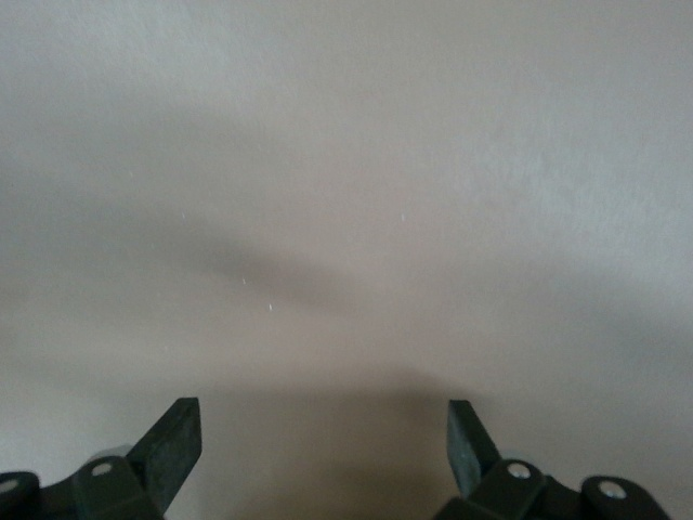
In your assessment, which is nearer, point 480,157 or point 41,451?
point 480,157

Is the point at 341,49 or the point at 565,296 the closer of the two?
the point at 341,49

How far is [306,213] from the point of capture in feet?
0.91

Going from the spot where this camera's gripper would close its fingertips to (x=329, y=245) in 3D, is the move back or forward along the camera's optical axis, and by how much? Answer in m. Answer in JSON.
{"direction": "forward", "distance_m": 0.117}

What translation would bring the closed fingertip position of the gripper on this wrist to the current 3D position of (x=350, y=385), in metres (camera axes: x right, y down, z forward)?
(0.011, 0.026, 0.142)

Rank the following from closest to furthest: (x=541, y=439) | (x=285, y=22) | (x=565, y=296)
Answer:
1. (x=285, y=22)
2. (x=565, y=296)
3. (x=541, y=439)

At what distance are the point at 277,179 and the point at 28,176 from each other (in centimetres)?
16.7

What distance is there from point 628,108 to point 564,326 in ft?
0.47

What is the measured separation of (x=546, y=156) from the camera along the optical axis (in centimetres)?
26.3

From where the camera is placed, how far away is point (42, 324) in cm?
30.2

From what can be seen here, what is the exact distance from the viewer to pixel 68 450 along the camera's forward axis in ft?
1.07

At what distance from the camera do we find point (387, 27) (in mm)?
248

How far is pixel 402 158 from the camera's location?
0.871 feet

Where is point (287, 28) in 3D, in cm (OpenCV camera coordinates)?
(-3.7, -14.1, 24.9)

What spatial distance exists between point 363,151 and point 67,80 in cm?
19.1

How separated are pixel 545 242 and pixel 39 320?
359 mm

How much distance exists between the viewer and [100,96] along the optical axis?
0.26 metres

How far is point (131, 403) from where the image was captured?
31.6 centimetres

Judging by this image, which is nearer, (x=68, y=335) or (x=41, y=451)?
(x=68, y=335)

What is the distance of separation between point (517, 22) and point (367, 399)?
26.4 centimetres

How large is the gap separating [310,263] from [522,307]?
0.15 m

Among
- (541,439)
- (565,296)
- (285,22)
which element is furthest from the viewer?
(541,439)

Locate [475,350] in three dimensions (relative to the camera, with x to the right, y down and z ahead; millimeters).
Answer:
(89, 61, 296)

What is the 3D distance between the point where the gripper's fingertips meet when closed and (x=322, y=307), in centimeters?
13.2

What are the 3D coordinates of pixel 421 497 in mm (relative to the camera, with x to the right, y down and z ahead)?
(57, 184, 328)

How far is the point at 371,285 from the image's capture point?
287 mm

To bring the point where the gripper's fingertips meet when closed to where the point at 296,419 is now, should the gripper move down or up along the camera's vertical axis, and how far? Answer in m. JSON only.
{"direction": "down", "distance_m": 0.054}
